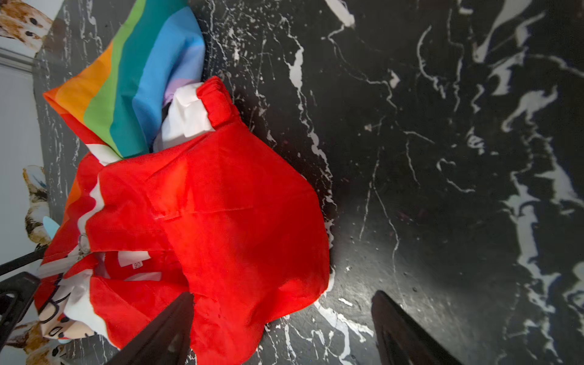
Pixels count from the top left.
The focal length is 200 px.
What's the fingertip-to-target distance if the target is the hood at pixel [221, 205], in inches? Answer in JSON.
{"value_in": 2.6}

